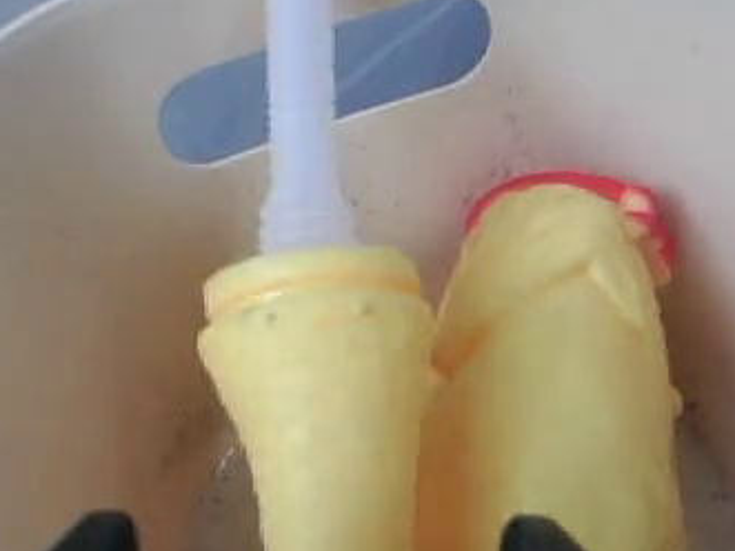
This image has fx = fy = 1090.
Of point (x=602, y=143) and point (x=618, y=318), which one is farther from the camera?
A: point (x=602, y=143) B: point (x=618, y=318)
A: point (x=602, y=143)
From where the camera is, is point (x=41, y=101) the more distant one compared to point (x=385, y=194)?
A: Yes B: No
B: No
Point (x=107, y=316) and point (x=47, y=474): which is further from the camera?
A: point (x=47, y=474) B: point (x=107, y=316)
B: point (x=107, y=316)
